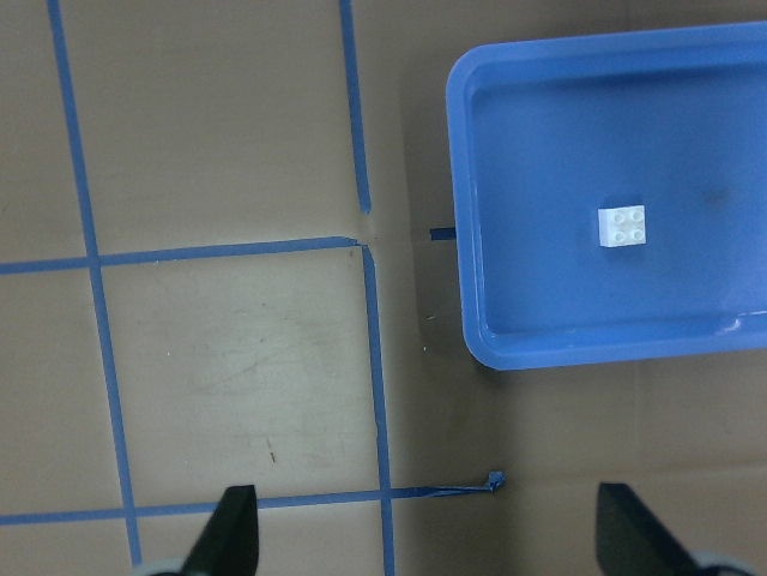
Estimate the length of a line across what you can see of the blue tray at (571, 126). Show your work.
Physical size ≈ 26.5 cm
Edge pixels: (604, 35), (628, 359)
Apparent size = √((628 - 604)² + (359 - 35)²) = 325 px
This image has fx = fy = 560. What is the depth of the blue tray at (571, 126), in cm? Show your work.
Depth = focal length × physical size / apparent size = 560 × 26.5 / 325 = 45.7 cm
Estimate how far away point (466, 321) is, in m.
0.471
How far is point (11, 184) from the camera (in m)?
0.481
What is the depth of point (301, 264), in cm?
49.4
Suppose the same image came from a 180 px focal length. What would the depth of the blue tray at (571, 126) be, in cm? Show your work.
Depth = focal length × physical size / apparent size = 180 × 26.5 / 325 = 14.7 cm
